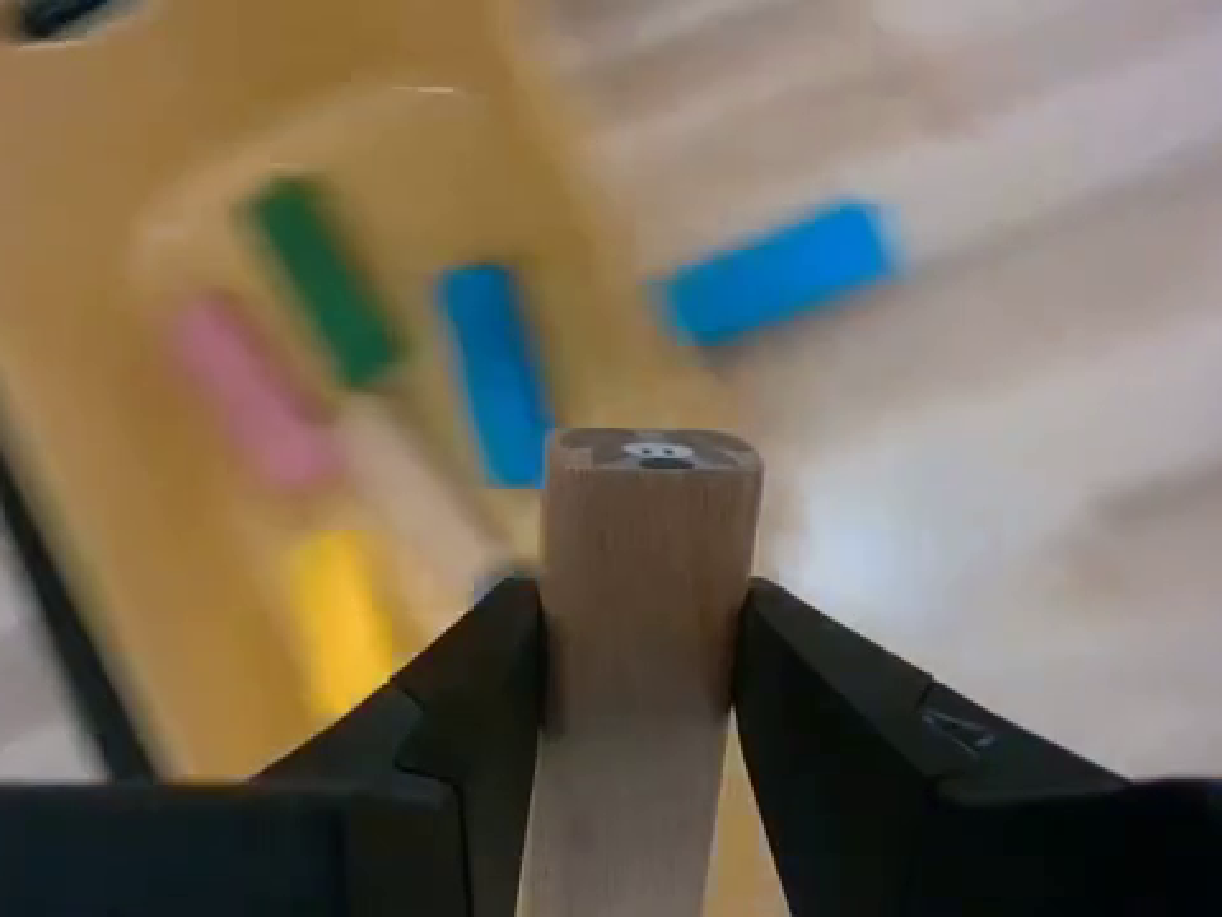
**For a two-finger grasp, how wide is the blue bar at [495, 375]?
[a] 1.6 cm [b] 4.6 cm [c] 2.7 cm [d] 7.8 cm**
c

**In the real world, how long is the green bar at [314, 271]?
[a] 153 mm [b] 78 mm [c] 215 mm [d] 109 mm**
b

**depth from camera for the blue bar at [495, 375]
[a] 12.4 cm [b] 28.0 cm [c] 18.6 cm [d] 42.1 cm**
b

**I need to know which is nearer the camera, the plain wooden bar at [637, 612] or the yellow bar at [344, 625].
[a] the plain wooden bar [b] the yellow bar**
a

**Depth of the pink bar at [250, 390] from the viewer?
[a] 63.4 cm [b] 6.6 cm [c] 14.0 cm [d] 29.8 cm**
d

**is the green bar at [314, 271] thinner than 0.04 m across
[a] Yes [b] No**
a

